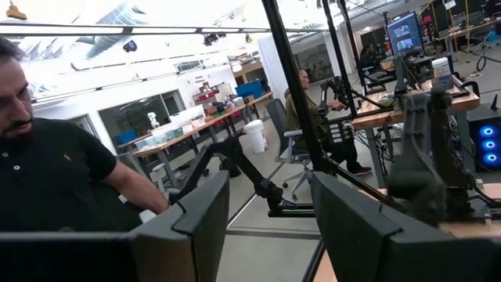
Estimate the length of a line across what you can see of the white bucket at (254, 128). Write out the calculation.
Physical size ≈ 62.2 cm
Edges: (251, 121), (264, 149)
Size in the image = sqrt((264 - 251)^2 + (149 - 121)^2) = 31 px
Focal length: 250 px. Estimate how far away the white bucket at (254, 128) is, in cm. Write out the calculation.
Distance from the camera = focal length * physical size / size in the image = 250 * 62.2 / 31 = 501.6 cm
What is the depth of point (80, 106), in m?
4.453
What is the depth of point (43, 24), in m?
2.802
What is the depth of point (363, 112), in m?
2.130
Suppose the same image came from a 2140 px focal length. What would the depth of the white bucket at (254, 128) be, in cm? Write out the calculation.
Distance from the camera = focal length * physical size / size in the image = 2140 * 62.2 / 31 = 4293.8 cm
